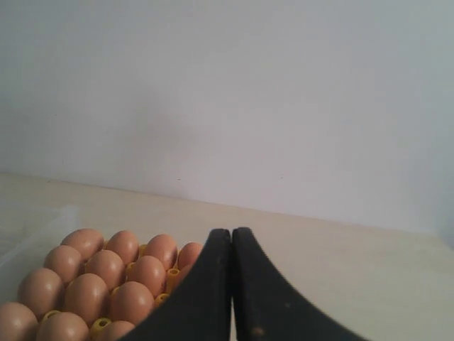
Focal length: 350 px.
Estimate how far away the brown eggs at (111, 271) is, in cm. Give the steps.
Real span ≈ 4.3 cm
Endpoints: (92, 257), (123, 280)
Span in the image = √((123 − 92)² + (280 − 257)²) = 39 px
Depth = focal length × real span / span in the image = 350 × 4.3 / 39 = 38.6 cm
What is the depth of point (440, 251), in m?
0.67
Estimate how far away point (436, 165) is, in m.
0.67
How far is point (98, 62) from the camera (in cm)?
66.0
